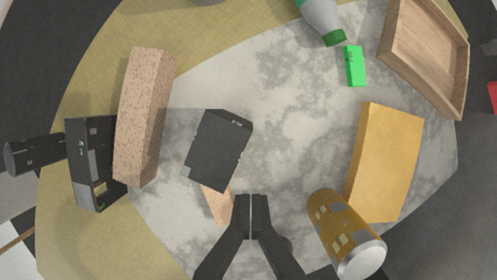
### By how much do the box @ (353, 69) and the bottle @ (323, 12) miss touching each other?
0.008 m.

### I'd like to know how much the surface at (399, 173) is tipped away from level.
0°.

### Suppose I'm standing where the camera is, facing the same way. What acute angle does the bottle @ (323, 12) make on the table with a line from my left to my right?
67°.

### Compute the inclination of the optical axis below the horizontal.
81°.

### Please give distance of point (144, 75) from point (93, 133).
0.098 m.

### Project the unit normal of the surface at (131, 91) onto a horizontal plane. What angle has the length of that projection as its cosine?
90°.

